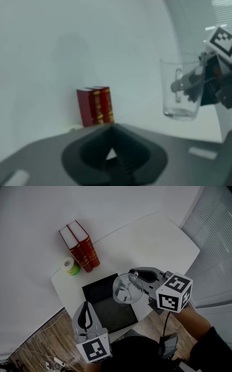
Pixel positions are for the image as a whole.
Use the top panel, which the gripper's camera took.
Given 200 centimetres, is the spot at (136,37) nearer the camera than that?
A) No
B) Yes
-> B
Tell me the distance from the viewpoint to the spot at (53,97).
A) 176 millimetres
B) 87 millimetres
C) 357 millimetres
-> C
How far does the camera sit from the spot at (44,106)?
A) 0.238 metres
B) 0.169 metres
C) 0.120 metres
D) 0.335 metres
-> D
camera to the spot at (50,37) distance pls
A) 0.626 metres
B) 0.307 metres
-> B
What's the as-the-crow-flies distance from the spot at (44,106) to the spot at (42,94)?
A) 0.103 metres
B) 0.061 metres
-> B
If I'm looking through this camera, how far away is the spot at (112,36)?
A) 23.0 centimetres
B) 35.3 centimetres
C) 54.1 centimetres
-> C
